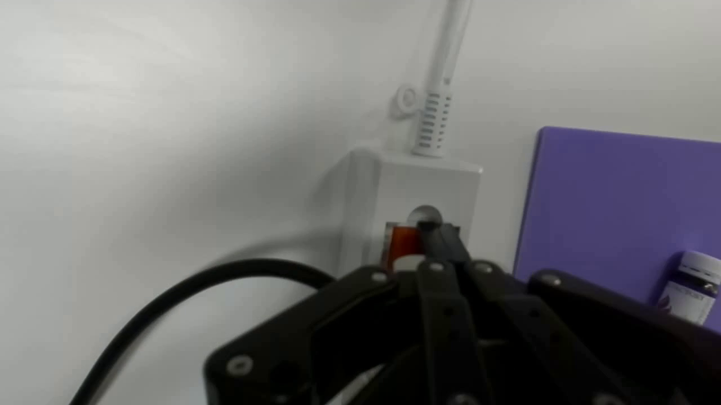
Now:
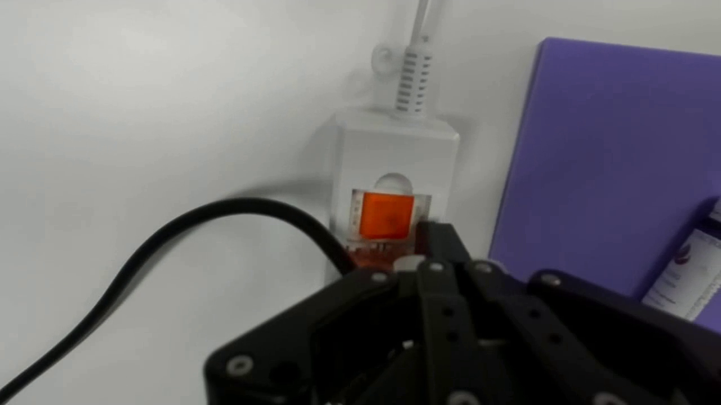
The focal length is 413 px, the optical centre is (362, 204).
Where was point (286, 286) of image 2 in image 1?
hidden
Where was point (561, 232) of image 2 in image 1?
hidden
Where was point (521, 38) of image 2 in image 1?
[523, 127]
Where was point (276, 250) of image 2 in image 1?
hidden
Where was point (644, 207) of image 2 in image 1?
[628, 265]
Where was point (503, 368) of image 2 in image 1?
on the gripper
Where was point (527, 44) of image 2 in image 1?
[527, 133]
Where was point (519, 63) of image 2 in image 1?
[523, 148]
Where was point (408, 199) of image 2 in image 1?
hidden
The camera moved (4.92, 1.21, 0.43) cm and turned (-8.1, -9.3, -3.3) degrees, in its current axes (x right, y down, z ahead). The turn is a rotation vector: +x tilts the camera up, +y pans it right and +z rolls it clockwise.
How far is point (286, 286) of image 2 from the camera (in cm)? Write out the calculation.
Match in image 1: hidden, so can't triangulate
Depth ≈ 22.7 cm
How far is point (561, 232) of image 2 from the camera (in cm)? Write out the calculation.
Match in image 1: hidden, so can't triangulate
Depth ≈ 22.7 cm
